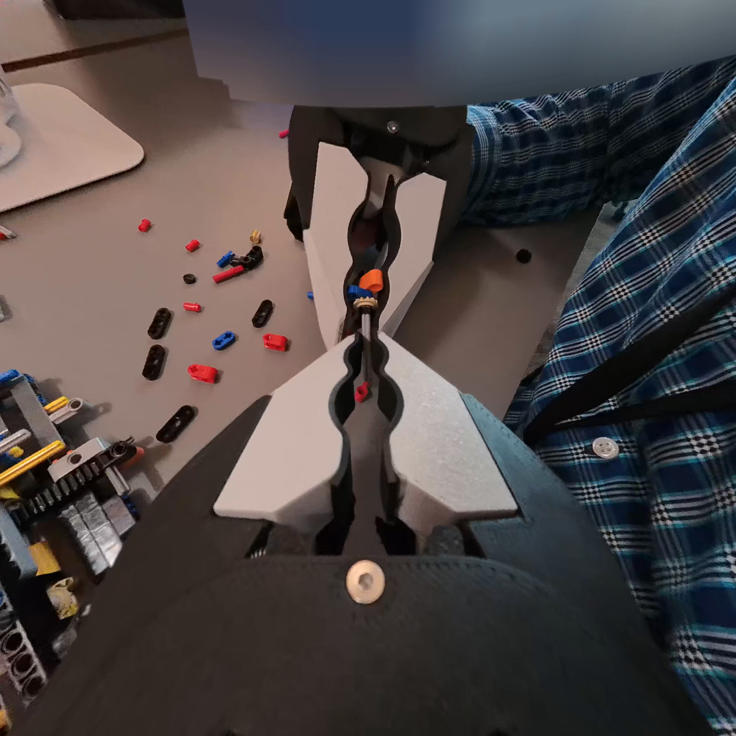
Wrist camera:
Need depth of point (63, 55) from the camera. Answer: I'd say 34.5 centimeters.
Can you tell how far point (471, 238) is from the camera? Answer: Point (471, 238) sits about 30.3 centimeters away.
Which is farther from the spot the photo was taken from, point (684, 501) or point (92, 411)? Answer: My answer is point (92, 411).
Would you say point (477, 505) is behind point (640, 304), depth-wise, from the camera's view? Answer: no
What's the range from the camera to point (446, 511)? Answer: Roughly 6.3 centimeters from the viewpoint.
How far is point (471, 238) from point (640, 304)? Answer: approx 17.2 centimeters
